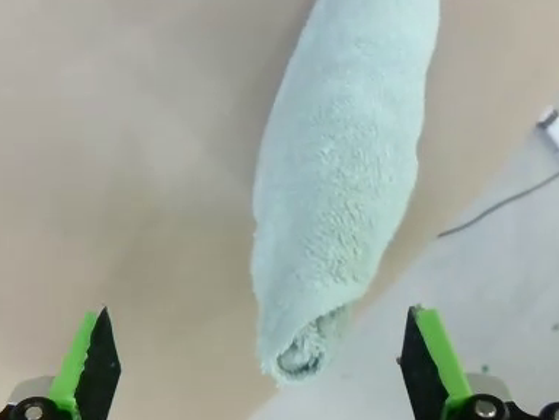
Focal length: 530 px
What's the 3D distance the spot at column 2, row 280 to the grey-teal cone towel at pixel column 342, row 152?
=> 28.0 cm
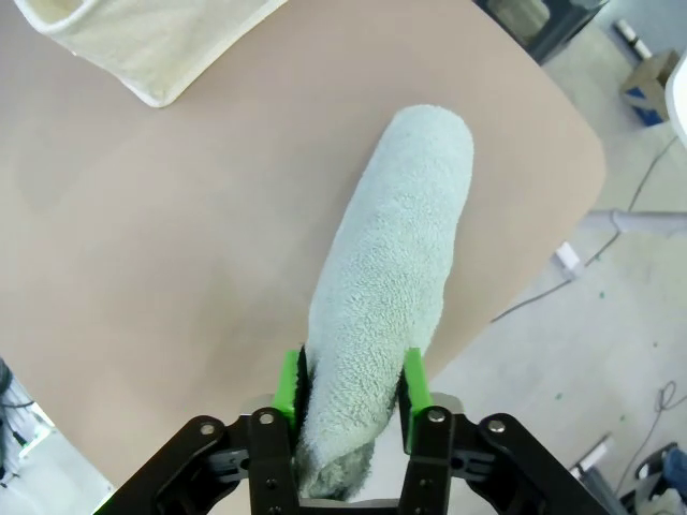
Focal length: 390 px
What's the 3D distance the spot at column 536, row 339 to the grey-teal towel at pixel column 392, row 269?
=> 131.1 cm
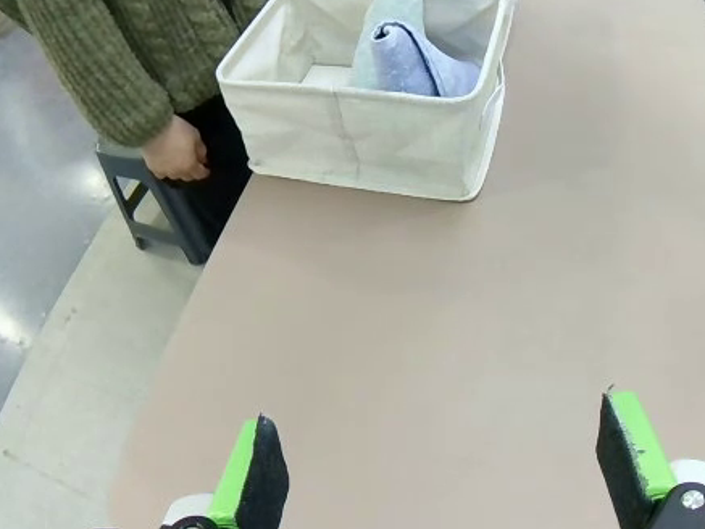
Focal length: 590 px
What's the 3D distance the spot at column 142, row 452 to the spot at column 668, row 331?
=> 50.9 cm
